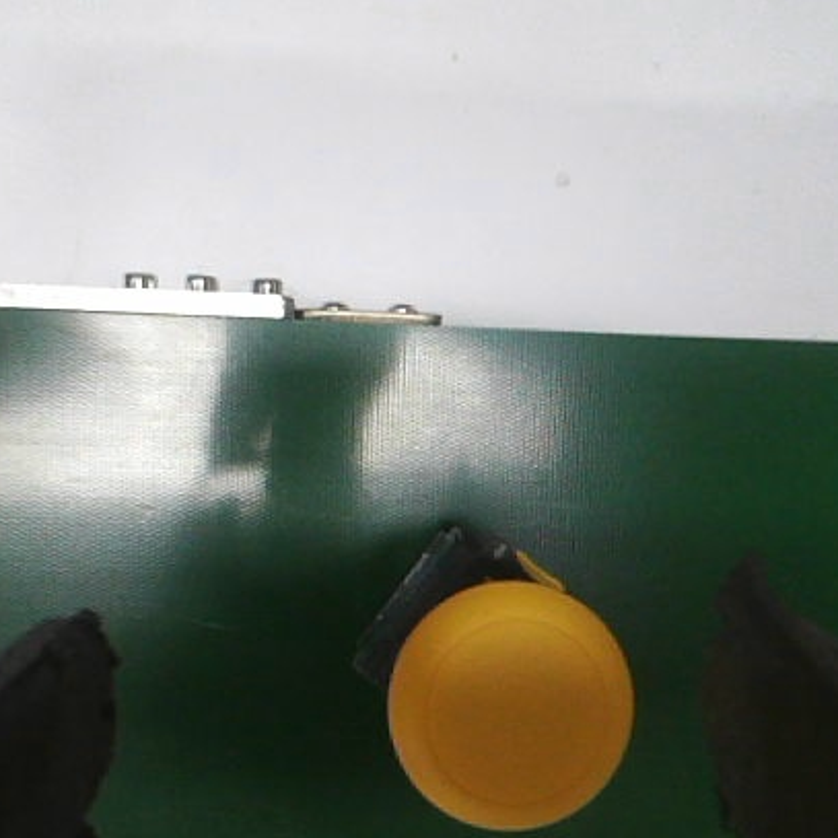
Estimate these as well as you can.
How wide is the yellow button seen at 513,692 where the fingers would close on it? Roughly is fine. 4 centimetres
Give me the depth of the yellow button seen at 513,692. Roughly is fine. 16 centimetres
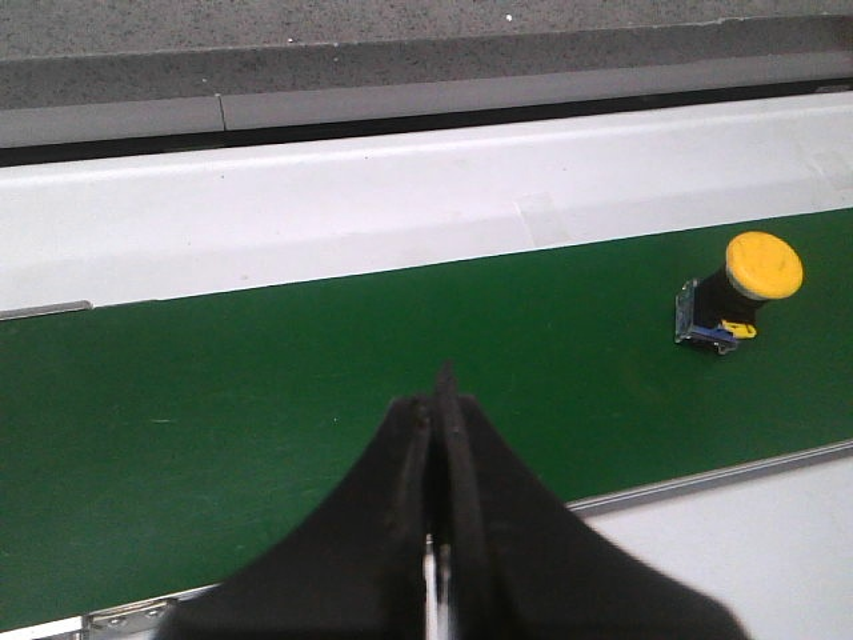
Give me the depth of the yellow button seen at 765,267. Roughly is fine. 34 centimetres
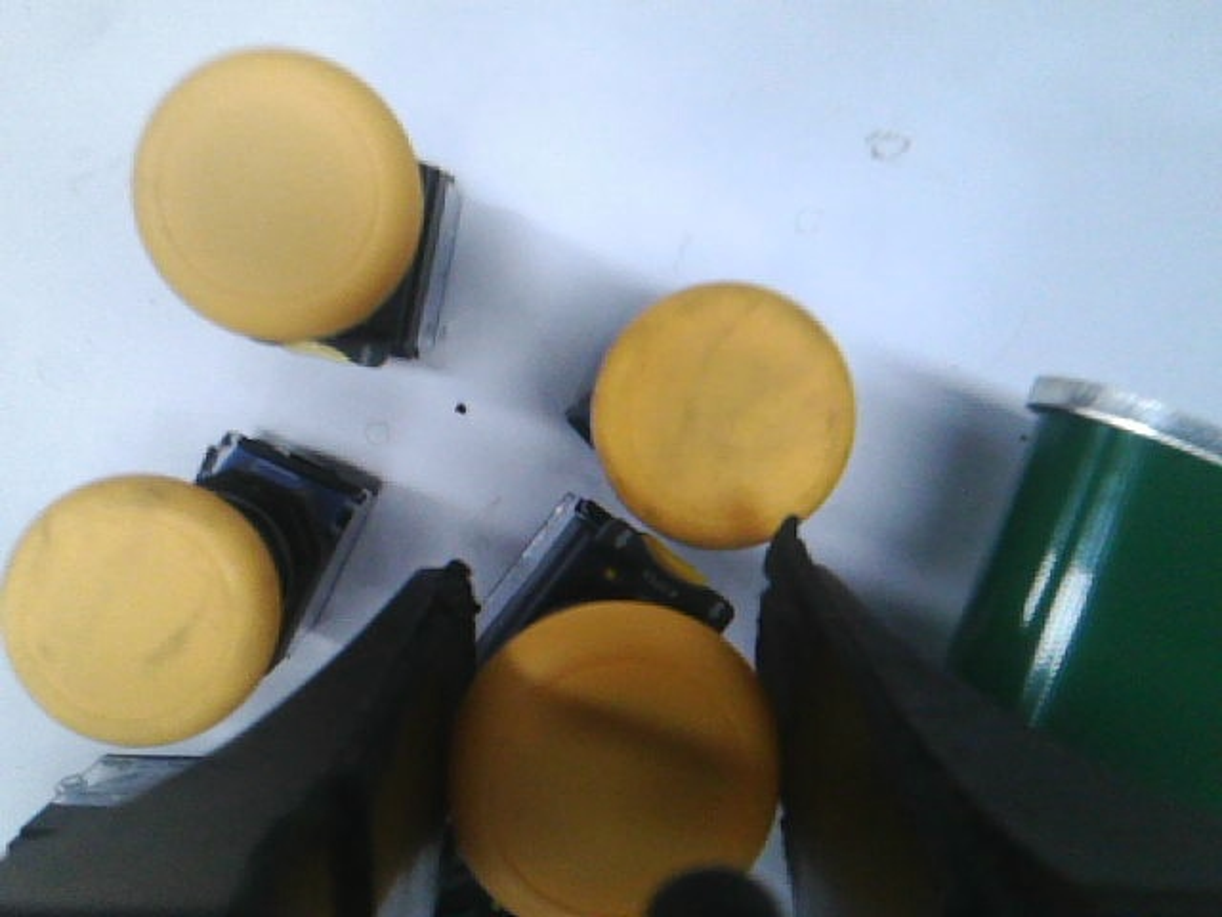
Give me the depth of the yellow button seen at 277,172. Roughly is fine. 13 centimetres
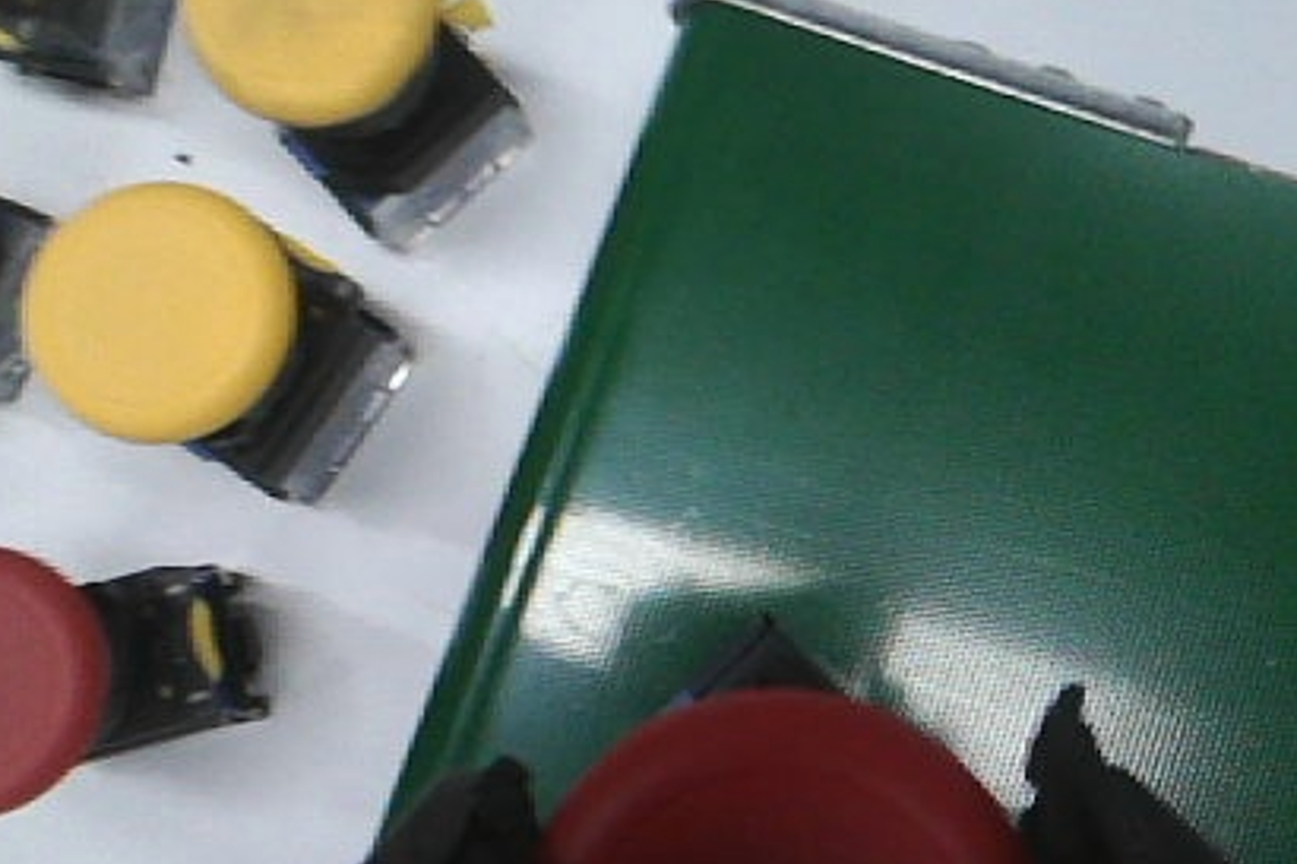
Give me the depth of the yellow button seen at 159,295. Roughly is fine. 22 centimetres
